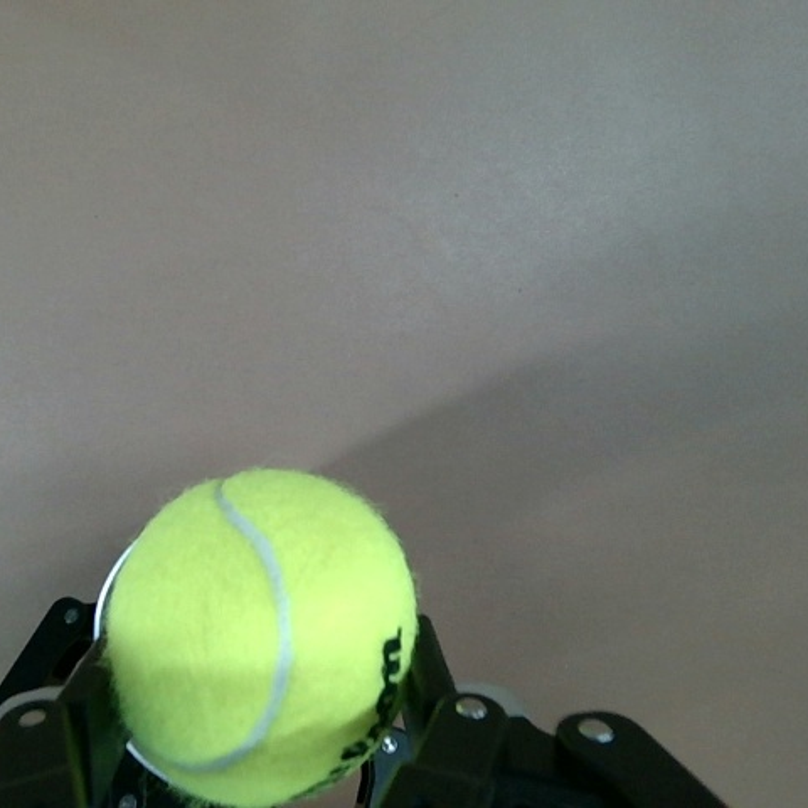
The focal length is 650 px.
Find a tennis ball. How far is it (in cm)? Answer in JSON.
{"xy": [261, 613], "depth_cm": 12.0}
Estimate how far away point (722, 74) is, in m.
0.35
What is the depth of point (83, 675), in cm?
12.7
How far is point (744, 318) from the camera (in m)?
0.37
